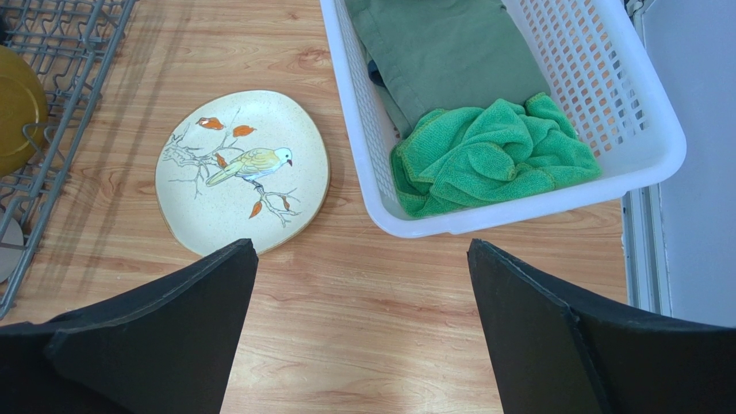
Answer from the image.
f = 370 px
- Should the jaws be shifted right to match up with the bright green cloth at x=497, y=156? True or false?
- True
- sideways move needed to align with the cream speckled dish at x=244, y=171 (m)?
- Left 0.138m
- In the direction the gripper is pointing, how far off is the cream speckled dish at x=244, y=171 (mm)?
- Approx. 221mm
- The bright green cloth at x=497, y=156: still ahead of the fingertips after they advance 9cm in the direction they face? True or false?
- True
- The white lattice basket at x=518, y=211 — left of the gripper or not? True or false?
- False
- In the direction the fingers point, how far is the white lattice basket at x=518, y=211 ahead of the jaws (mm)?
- Approx. 100mm
